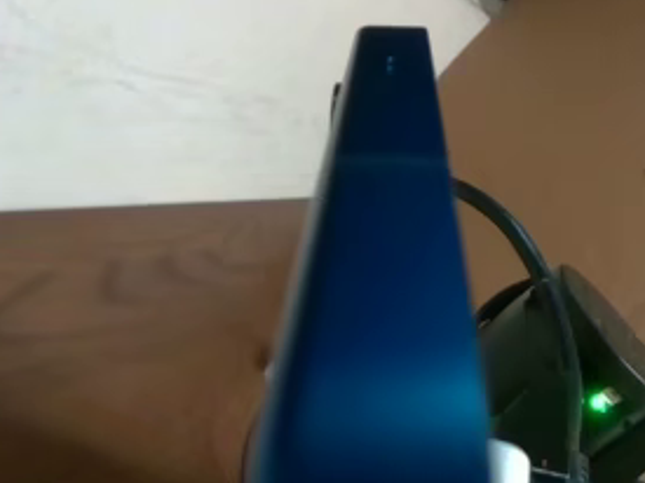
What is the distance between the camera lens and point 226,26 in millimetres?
619

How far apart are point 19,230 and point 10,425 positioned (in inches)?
7.55

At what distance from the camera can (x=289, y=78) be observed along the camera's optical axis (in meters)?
0.756

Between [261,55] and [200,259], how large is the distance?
0.745ft

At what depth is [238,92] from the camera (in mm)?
712

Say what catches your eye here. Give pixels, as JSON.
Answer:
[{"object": "phone", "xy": [378, 334]}]

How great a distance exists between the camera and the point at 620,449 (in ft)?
0.812

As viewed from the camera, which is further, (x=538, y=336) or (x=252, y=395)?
(x=252, y=395)

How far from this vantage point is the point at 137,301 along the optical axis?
26.41 inches

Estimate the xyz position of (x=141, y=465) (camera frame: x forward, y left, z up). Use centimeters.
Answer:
(54.3, 12.4, -15.5)

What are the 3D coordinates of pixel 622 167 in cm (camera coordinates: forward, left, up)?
(92.8, -37.7, 9.3)

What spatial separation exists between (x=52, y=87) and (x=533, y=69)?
2.158 feet

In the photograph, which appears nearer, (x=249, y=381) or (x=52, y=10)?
(x=52, y=10)

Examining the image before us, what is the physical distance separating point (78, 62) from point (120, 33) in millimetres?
35

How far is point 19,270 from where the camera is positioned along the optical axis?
0.599m

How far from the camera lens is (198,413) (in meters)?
0.624

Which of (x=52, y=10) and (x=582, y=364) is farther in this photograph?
(x=52, y=10)

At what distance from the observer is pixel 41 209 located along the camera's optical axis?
66.7cm
